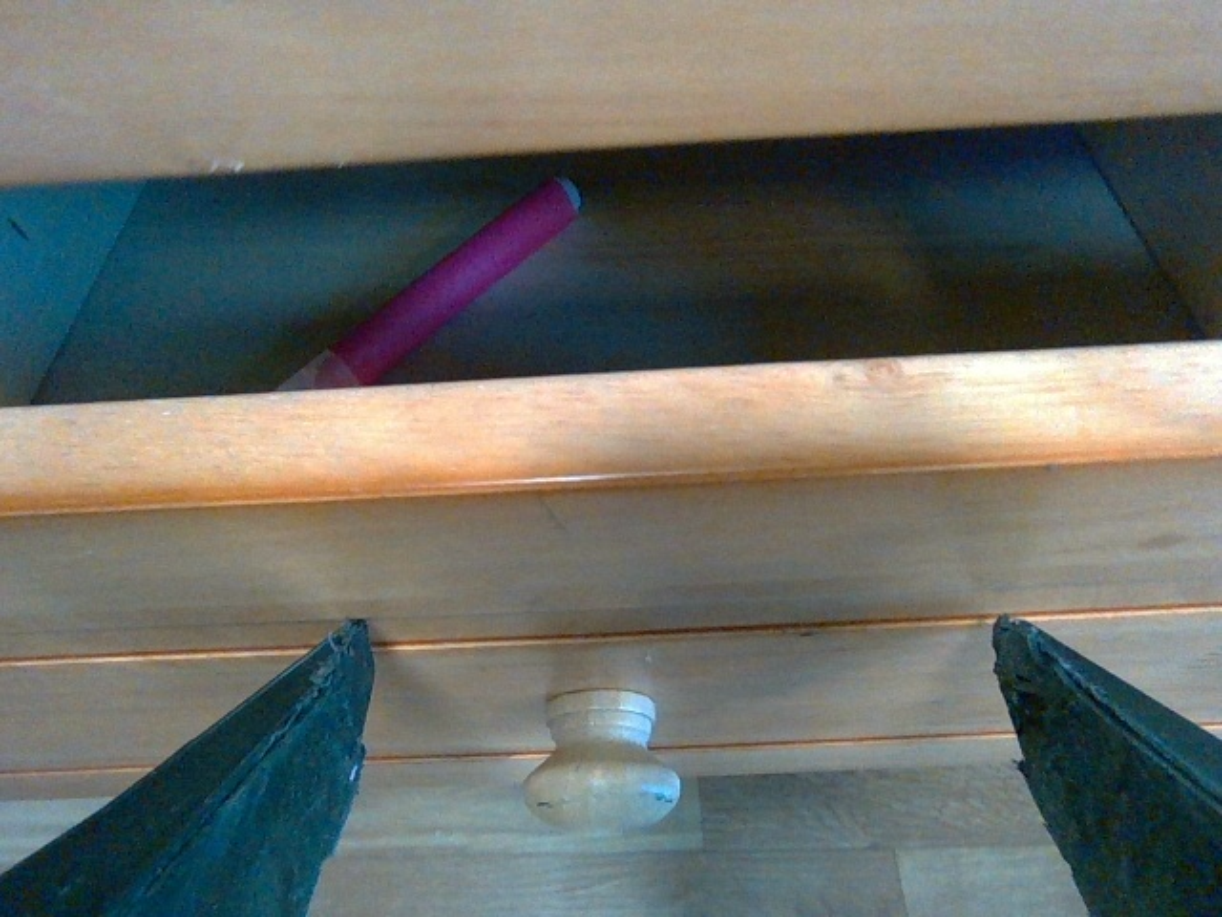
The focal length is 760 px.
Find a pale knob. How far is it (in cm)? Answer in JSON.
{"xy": [602, 759], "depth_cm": 10.3}
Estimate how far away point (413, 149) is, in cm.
9.1
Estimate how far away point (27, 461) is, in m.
0.073
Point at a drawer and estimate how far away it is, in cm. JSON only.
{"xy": [611, 430], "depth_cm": 7.0}
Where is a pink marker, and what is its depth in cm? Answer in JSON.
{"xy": [449, 283], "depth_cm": 21.8}
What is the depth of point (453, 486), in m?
0.072
